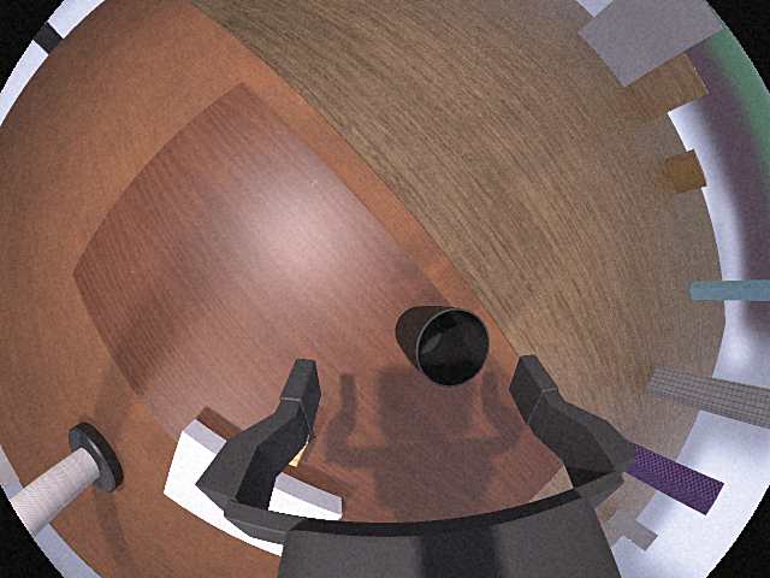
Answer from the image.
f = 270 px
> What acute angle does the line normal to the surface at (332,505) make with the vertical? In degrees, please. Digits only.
89
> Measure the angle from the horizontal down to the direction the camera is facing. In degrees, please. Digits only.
81
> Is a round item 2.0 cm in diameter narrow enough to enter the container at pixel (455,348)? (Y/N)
Y
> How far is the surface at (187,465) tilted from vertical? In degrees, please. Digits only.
90
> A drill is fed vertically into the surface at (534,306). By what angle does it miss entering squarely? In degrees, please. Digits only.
0
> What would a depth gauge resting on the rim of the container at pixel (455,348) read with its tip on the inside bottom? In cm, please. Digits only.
6.5
